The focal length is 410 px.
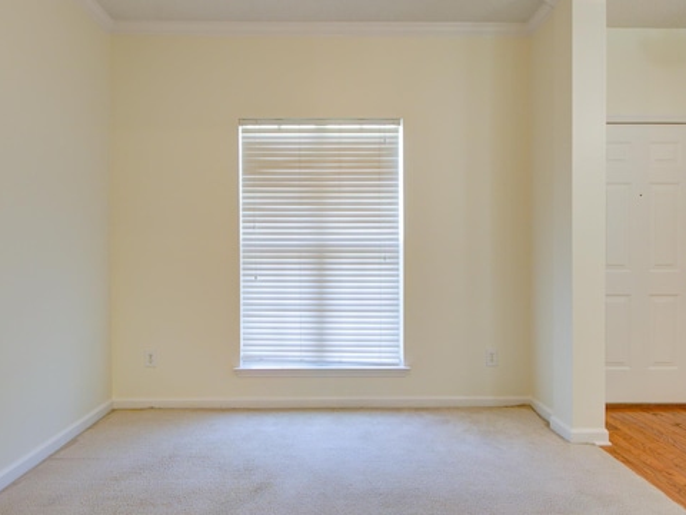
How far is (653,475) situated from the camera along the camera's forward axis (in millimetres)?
2086

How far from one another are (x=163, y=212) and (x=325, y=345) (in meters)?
1.51

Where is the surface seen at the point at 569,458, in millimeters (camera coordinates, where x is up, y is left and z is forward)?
(-1090, -1228, 2229)

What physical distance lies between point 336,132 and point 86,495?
257 cm

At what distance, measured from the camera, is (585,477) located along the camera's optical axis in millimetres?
2039

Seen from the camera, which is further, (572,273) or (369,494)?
(572,273)

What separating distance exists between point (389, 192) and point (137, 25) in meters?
2.14

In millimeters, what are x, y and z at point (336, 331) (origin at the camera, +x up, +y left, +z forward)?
(-544, 50, 2999)

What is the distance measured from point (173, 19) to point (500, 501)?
3.48 metres

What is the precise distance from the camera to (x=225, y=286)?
9.57 ft

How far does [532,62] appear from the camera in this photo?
2.94 m

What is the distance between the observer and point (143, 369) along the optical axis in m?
2.90

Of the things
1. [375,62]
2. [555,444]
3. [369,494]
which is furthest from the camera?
[375,62]

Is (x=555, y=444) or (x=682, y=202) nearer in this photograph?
(x=555, y=444)

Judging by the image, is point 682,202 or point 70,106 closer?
point 70,106

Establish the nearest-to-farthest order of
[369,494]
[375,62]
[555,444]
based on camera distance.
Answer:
[369,494] < [555,444] < [375,62]

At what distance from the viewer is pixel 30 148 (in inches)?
83.1

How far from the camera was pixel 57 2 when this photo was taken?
2.33m

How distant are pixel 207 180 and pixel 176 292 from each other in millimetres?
834

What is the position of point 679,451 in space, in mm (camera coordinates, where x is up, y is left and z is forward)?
(-1105, -1917, 2355)

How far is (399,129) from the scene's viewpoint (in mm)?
2970

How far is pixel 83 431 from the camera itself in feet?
8.27

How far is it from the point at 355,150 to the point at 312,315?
125 cm
